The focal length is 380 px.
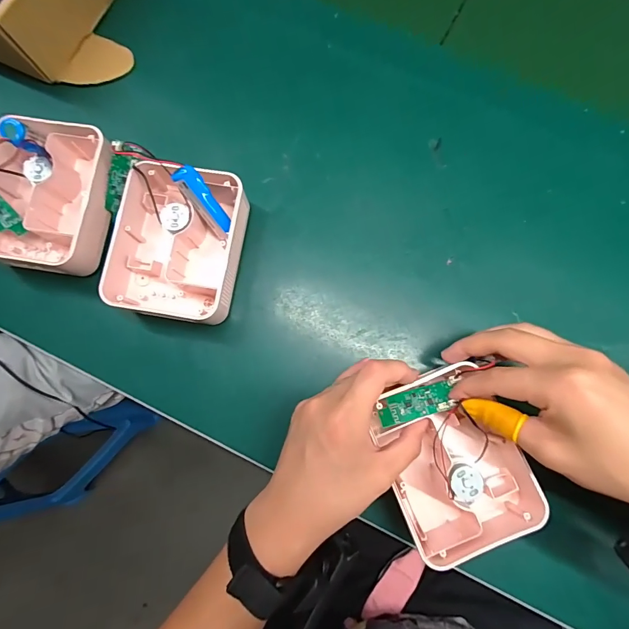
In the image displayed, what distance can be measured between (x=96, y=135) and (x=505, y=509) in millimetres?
463

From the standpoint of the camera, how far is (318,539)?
252mm

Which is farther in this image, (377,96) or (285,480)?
(377,96)

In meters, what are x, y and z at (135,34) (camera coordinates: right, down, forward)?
(-0.185, -0.290, 0.389)

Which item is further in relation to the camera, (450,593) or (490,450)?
(450,593)

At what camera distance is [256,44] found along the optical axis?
0.39m

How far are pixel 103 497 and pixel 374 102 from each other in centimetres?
105.7

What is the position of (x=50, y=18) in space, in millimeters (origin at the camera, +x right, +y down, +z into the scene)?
(-246, -276, 350)

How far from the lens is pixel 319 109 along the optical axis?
0.37m

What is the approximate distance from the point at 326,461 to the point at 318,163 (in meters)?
0.27

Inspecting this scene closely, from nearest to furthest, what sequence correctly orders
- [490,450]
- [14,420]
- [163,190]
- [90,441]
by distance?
1. [490,450]
2. [163,190]
3. [14,420]
4. [90,441]

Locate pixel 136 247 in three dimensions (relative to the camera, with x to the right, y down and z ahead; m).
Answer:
(-0.162, -0.060, 0.341)

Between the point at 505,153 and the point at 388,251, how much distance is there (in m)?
0.15

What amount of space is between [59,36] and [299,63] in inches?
9.16

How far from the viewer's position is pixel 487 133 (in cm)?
36.6

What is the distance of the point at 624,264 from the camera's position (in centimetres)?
33.9

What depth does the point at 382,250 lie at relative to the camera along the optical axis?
0.35 metres

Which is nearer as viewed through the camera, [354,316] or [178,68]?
[354,316]

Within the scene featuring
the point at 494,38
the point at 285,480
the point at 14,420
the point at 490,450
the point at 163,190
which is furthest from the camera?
the point at 14,420

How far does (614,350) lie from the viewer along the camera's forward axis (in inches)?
13.01

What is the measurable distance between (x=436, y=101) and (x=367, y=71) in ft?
0.25

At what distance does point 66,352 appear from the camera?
0.33 m

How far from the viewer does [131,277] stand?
33.8cm
